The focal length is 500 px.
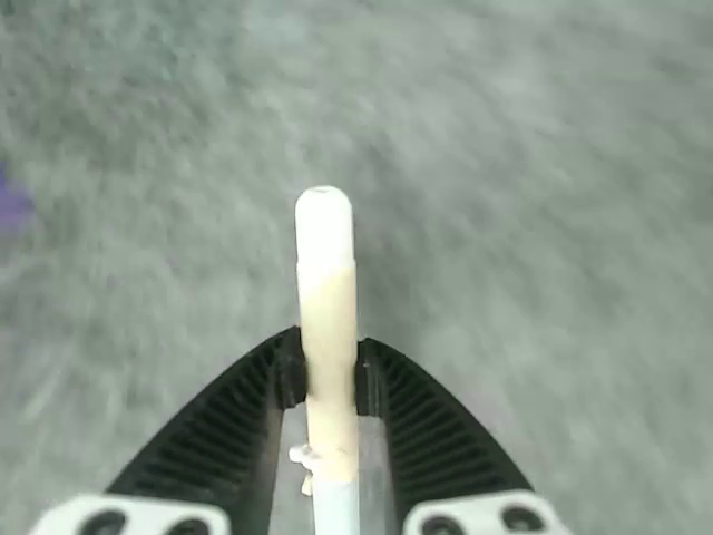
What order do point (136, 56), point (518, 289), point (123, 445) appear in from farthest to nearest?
point (123, 445)
point (518, 289)
point (136, 56)

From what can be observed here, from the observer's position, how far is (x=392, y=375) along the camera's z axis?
11.4 cm

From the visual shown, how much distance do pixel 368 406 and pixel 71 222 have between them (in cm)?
8.6

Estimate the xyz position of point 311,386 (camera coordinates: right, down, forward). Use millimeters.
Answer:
(-14, 29, 122)

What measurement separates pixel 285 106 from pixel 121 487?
0.261 feet

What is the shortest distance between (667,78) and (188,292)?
4.86 inches

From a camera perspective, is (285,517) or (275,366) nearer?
(275,366)

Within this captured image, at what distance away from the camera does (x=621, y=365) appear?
0.14 m

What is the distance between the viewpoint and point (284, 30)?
104mm

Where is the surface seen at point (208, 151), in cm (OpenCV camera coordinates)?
(-3.7, -2.7, 11.6)

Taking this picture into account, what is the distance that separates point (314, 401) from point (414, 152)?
0.07 m

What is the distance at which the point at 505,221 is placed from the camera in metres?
0.12

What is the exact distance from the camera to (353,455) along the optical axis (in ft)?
0.43

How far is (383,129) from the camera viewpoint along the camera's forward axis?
113 millimetres

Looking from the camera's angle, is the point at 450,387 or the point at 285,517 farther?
the point at 285,517

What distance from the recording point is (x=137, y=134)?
115 millimetres

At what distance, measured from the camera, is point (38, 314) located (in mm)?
138

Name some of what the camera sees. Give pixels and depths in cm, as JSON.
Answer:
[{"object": "cream pen", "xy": [325, 258], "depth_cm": 10.9}]
